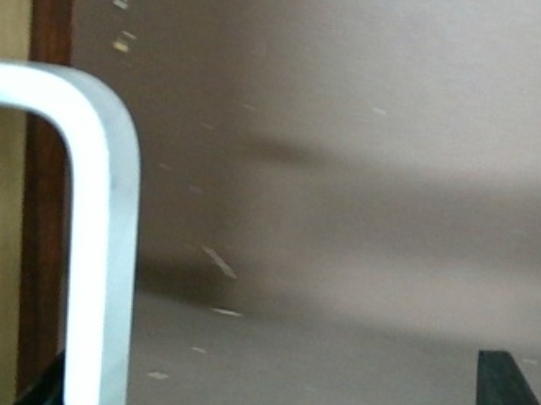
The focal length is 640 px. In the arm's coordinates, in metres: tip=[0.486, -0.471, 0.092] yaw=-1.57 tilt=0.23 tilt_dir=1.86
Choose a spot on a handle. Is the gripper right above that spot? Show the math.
Handle: at (71, 99)
Where the gripper would land: (362, 244)
Offset right in the image: about -0.025 m
Offset up in the image: about 0.075 m
Image right, in the arm's axes = (cos(yaw), sin(yaw)) = (cos(-1.57), sin(-1.57)) = (0.001, -1.000)
Image up, in the arm's axes = (-sin(yaw), cos(yaw)) = (1.000, 0.001)
Move = offset right * image right + offset up * image up = -0.025 * (0.001, -1.000) + 0.075 * (1.000, 0.001) = (0.075, 0.025) m
Target = tip + move = (0.486, -0.471) + (0.075, 0.025) = (0.561, -0.446) m
Length of the move = sqrt(0.075^2 + 0.025^2) = 0.079 m
Lined up (within 0.02 m)? 0.079 >= 0.02, so no
